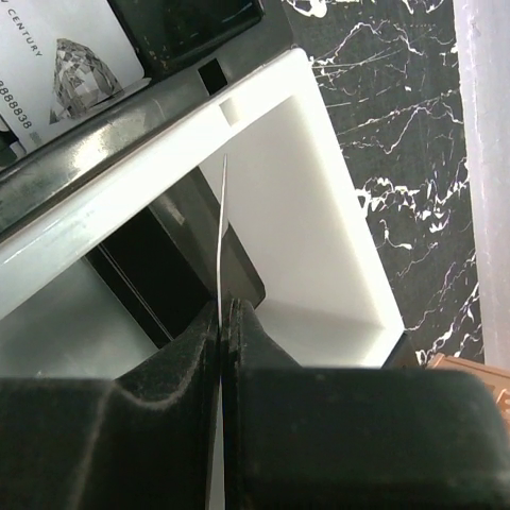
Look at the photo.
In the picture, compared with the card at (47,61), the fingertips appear lower.
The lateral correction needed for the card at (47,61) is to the left.
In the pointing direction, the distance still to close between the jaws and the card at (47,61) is 5.5 cm.
